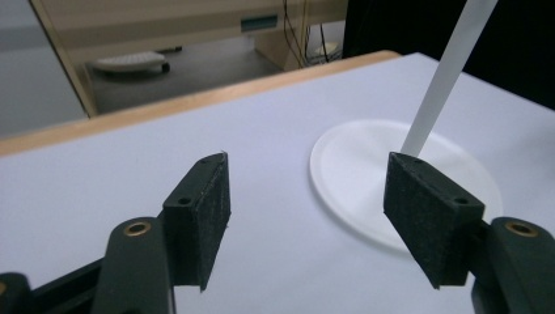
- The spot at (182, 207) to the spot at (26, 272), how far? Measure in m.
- ~0.257 metres
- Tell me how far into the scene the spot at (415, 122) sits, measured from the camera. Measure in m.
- ~0.288 metres
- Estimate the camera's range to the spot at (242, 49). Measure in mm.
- ~2067 millimetres
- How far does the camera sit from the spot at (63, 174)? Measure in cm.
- ~31.3 centimetres
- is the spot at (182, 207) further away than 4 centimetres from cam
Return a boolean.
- true
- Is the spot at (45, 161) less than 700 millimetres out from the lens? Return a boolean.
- true
